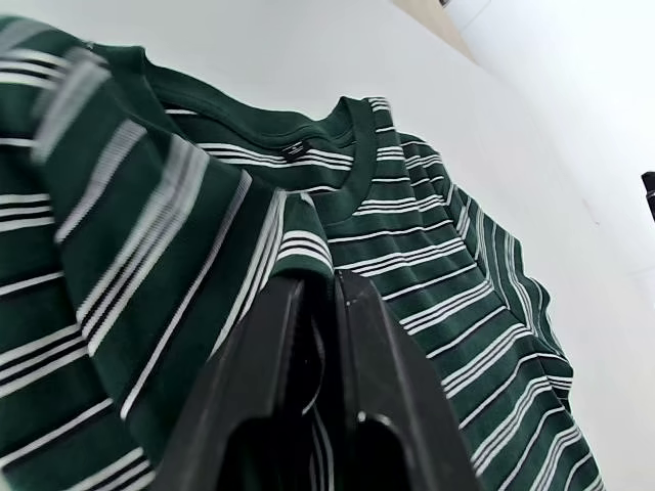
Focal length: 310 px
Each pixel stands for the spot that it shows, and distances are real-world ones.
Input: Tell me how far it is between the spot at pixel [524, 374] and the spot at pixel [77, 153]. Round it.
Output: approx. 10 inches
Input: Tell me how far it is between the spot at pixel [156, 199] and the spot at pixel [372, 206]. Round it.
Output: approx. 5 inches
Input: Tell me how far it is between the spot at pixel [461, 409] and the spot at pixel [75, 206]. Round it.
Output: approx. 7 inches
Input: Could you estimate how much farther the spot at pixel [372, 206] is from the camera than the spot at pixel [36, 97]? Round it.
Output: approx. 4 inches
